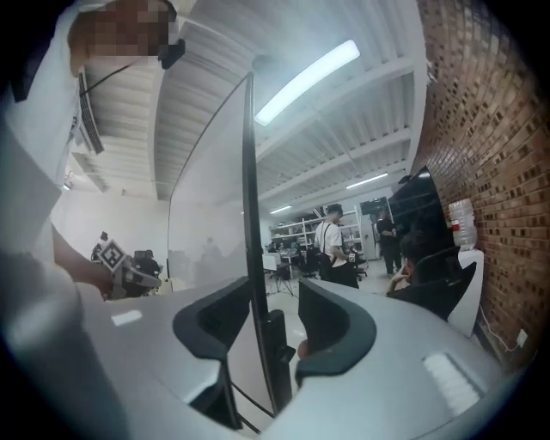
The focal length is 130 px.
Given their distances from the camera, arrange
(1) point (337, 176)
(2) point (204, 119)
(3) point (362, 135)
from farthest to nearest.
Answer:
(1) point (337, 176)
(3) point (362, 135)
(2) point (204, 119)

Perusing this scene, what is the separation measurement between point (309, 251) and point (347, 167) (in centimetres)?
258.6

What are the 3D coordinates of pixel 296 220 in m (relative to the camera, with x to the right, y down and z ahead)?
(0.776, 0.180, 5.006)

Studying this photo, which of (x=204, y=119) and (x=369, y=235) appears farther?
(x=369, y=235)

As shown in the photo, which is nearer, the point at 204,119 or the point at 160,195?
the point at 204,119

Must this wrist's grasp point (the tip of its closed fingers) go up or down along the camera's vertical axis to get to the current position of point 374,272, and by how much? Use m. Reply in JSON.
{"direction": "down", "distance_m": 1.428}

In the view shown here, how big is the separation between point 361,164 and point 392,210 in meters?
1.60

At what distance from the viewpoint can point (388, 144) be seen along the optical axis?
1847mm

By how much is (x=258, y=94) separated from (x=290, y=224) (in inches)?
167.75

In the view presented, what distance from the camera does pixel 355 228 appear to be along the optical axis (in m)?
3.78

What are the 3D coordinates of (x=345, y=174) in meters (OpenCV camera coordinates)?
(1.970, -1.193, 3.384)

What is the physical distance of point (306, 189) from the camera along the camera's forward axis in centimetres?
435.2

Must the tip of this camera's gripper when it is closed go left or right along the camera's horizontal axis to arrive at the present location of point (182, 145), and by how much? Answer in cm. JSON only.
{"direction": "left", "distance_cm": 151.8}

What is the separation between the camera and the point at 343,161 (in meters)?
2.50

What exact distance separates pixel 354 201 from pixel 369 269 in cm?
229.8

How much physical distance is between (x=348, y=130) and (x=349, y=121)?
194 millimetres

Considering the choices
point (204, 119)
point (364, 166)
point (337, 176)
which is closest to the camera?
point (204, 119)

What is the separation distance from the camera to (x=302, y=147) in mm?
2241

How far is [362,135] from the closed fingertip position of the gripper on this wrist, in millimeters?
2803

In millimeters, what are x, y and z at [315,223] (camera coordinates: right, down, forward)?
(1463, 298, 4674)

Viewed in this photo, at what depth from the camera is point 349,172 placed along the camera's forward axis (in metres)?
3.27

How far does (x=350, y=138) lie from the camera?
2002mm

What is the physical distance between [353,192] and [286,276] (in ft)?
11.43

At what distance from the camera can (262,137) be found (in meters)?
1.92

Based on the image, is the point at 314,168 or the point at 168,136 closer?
the point at 168,136

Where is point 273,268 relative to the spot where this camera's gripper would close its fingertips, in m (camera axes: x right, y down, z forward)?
(-0.032, 0.829, 1.981)

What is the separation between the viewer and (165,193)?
3.07 meters
